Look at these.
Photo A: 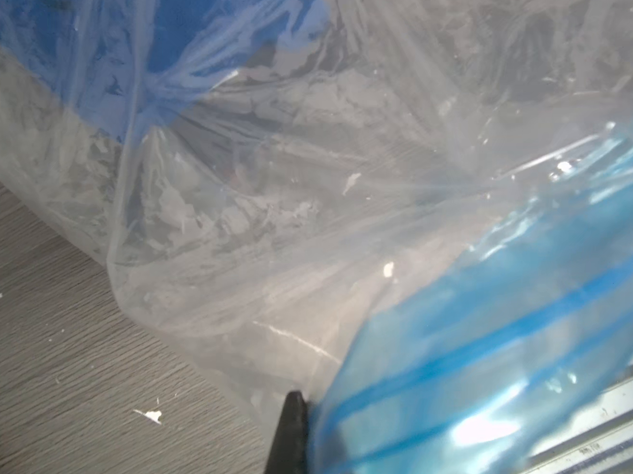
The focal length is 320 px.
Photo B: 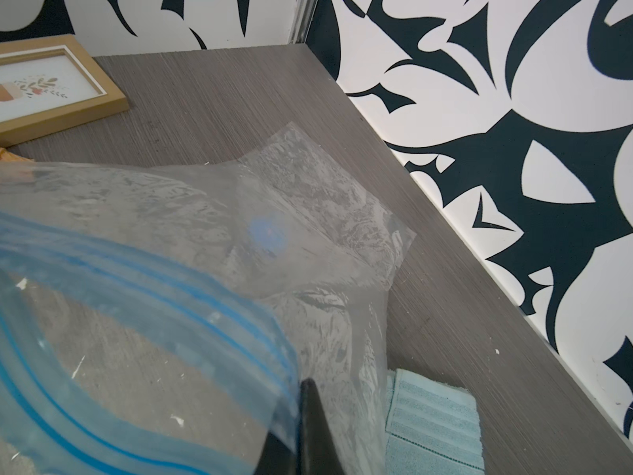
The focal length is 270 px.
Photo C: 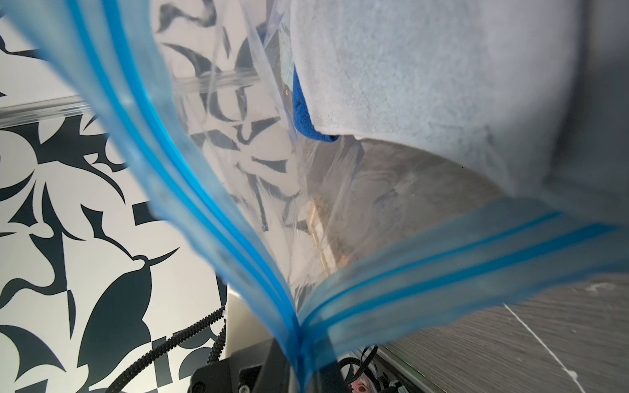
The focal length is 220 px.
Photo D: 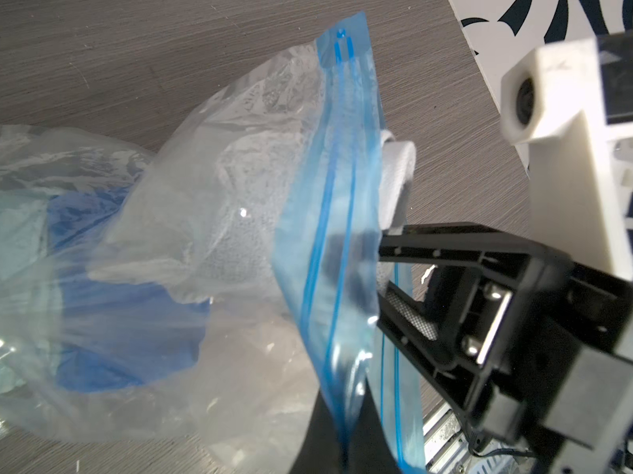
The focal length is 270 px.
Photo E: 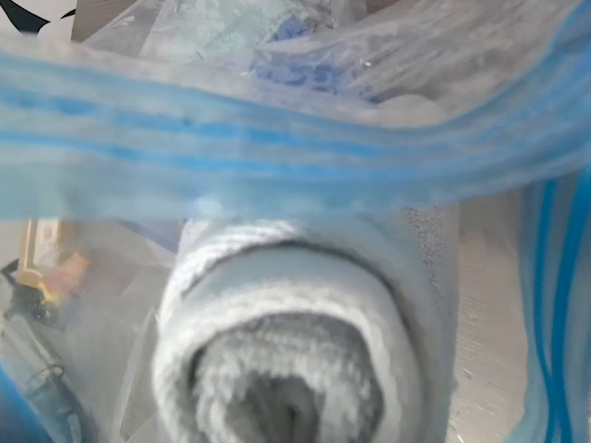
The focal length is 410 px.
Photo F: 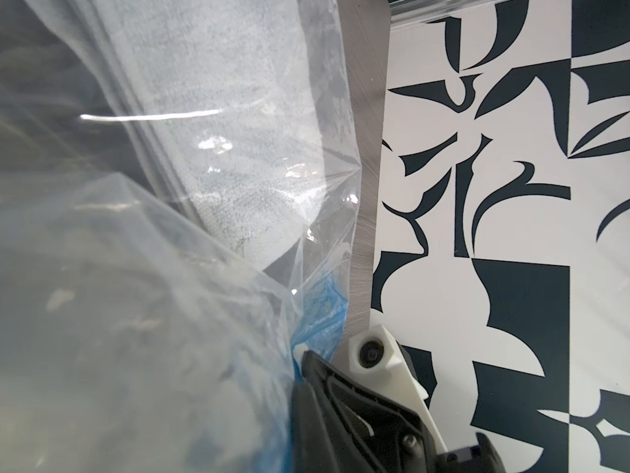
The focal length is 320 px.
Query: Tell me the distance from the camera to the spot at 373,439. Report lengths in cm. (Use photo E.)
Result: roughly 7.2 centimetres
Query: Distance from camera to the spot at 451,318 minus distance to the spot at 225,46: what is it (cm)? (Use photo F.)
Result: roughly 42.8 centimetres
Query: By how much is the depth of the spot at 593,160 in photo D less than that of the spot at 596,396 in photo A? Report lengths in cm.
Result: 15.3 centimetres
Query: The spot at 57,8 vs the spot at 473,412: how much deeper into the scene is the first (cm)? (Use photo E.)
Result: roughly 44.2 centimetres
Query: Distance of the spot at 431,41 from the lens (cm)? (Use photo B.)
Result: roughly 49.2 centimetres
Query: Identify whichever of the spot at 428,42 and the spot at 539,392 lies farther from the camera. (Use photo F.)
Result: the spot at 428,42
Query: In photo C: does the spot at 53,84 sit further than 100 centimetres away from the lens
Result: no
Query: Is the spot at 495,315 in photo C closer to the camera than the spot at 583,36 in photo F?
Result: yes
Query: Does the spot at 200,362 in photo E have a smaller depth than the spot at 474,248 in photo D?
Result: yes
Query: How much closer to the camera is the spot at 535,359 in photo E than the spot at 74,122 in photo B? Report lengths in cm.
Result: 13.0 centimetres
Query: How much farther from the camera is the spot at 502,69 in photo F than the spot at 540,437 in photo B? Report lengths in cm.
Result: 22.5 centimetres
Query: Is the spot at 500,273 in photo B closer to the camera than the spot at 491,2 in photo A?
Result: no
